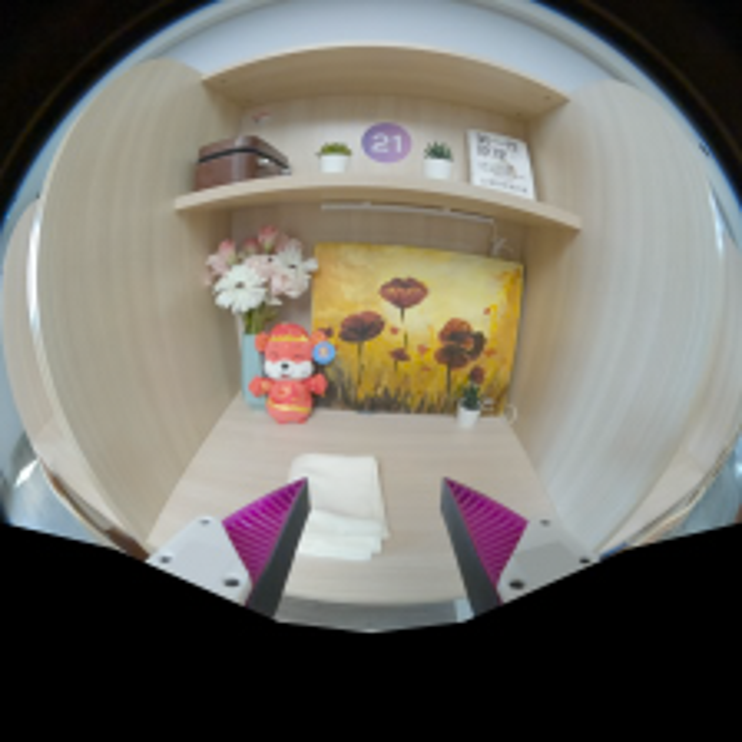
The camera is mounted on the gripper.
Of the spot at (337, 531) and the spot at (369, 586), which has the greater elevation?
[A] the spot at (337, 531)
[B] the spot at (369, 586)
[A] the spot at (337, 531)
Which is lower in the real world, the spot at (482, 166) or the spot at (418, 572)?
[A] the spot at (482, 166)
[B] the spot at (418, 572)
[B] the spot at (418, 572)
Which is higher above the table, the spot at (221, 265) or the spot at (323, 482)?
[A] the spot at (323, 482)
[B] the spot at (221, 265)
[B] the spot at (221, 265)
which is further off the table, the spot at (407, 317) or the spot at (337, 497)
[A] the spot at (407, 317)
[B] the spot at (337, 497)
[A] the spot at (407, 317)
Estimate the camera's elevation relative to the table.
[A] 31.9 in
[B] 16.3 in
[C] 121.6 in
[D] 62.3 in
[B] 16.3 in
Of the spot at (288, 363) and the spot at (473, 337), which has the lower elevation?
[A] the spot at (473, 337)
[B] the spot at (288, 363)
[B] the spot at (288, 363)
